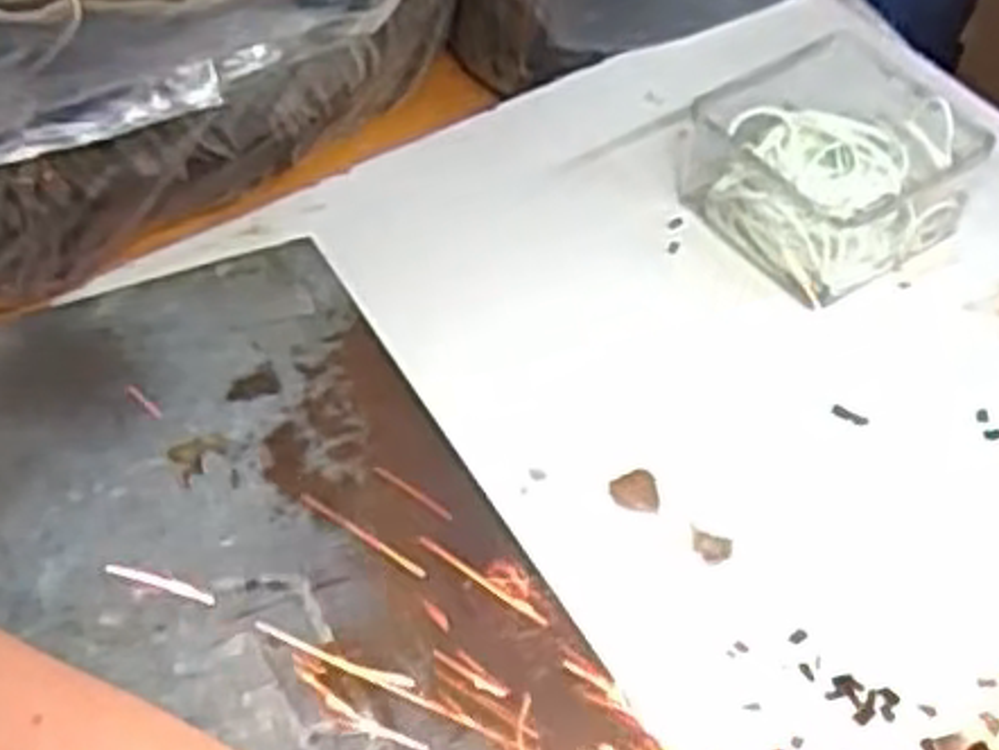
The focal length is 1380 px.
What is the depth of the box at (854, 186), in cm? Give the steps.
Edges: (727, 84), (931, 249)
Real size ≈ 11.9 cm
Apparent size = √((931 - 727)² + (249 - 84)²) = 262 px
Distance = focal length · real size / apparent size = 1380 · 11.9 / 262 = 62.7 cm
